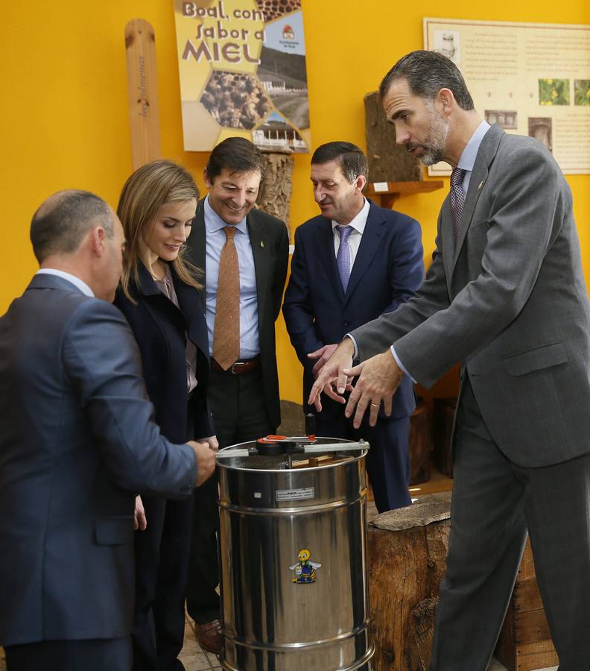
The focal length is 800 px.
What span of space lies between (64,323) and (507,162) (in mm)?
1172

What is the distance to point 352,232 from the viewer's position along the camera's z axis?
335 cm

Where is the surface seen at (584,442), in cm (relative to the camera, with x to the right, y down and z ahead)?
(72, 27, 201)

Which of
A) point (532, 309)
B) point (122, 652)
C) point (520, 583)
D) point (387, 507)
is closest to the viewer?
point (122, 652)

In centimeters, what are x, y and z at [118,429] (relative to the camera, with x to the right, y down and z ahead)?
(-32, 17, 147)

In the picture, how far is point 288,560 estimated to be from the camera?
2.10 m

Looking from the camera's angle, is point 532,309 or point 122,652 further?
point 532,309

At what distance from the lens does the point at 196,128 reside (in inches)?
173

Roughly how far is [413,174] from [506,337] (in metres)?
2.74

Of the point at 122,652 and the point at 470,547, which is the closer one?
the point at 122,652

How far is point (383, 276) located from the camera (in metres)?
3.26

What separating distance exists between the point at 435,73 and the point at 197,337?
1.01m

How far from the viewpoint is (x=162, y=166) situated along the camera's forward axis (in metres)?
2.33

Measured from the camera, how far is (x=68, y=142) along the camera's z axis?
434 centimetres

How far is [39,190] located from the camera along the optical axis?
4.31 metres

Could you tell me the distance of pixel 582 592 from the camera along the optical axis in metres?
2.05

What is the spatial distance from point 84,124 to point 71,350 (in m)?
3.21

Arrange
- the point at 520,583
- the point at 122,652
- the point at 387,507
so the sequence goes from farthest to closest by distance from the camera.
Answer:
the point at 387,507 → the point at 520,583 → the point at 122,652

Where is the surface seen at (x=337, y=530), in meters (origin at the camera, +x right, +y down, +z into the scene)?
(0.11, 0.52, 2.14)

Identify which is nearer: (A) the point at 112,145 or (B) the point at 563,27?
(A) the point at 112,145

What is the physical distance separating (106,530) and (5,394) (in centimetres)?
32

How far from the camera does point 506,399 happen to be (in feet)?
6.81

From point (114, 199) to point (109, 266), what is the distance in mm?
2942
